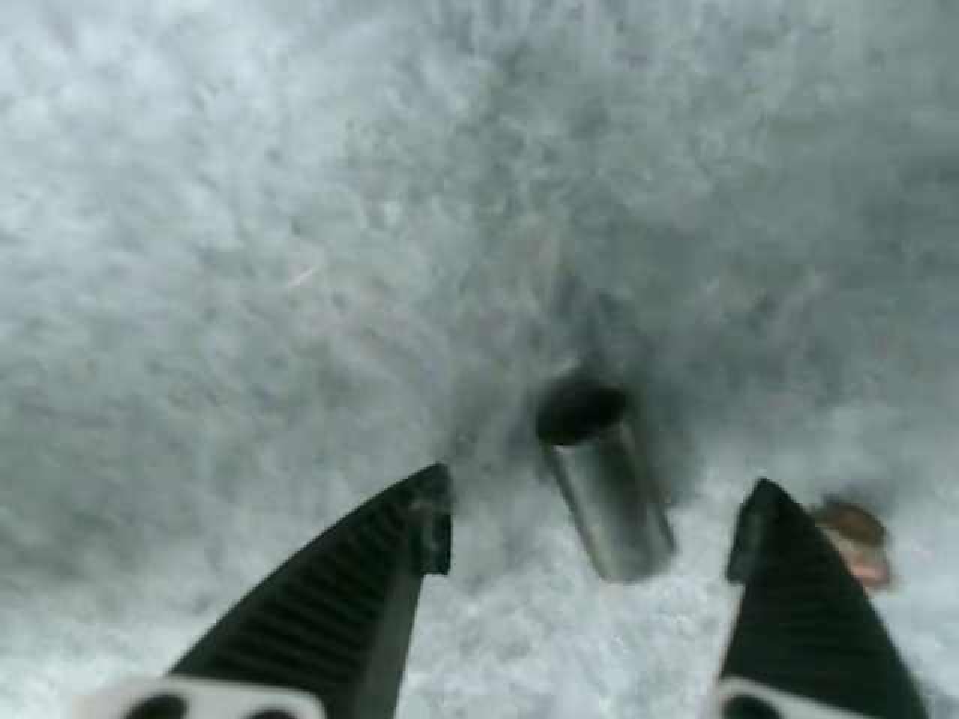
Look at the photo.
<question>0.9 cm wide hole, the loose sleeve pass or not
(Y/N)</question>
<answer>N</answer>
<question>How far off is the loose sleeve from whoever took this picture?</question>
<answer>13.1 cm</answer>
